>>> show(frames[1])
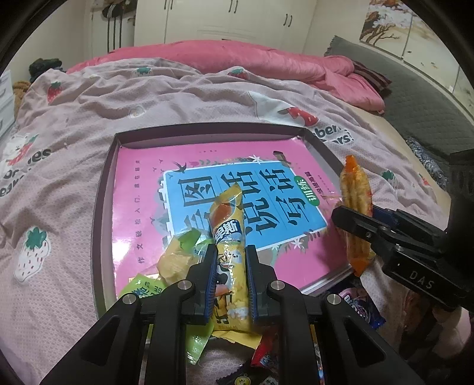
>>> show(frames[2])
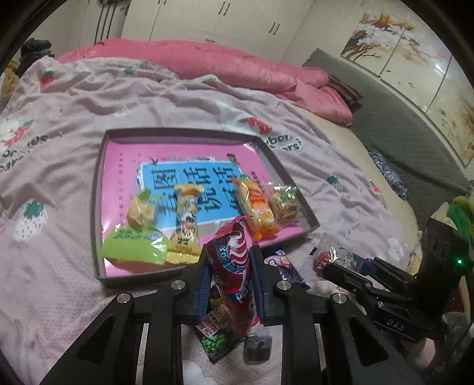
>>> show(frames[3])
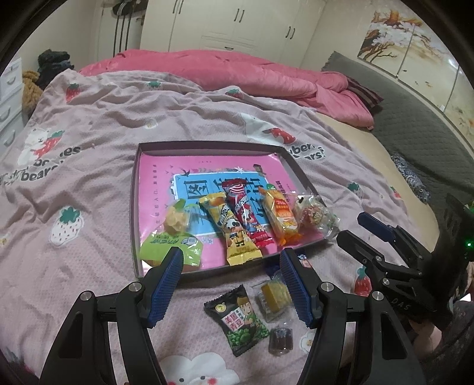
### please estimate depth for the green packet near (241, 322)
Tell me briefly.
I'd say 6.5 inches.

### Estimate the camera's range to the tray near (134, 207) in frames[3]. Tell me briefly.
8.4 inches or so.

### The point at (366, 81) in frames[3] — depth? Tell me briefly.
43.9 inches.

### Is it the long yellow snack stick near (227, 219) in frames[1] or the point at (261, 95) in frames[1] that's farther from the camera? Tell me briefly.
The point at (261, 95) in frames[1] sits farther back.

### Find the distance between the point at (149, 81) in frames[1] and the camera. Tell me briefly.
Its depth is about 12.0 inches.

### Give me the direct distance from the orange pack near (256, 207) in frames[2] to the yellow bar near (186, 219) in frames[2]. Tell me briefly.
3.9 inches

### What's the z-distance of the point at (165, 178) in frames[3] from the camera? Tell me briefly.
Depth: 10.9 inches.

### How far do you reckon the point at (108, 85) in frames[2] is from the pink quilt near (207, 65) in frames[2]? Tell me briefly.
Approximately 15.2 inches.

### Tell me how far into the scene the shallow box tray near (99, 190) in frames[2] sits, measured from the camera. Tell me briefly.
Close to 7.1 inches.

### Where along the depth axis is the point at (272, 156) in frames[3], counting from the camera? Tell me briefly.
Approximately 15.2 inches.

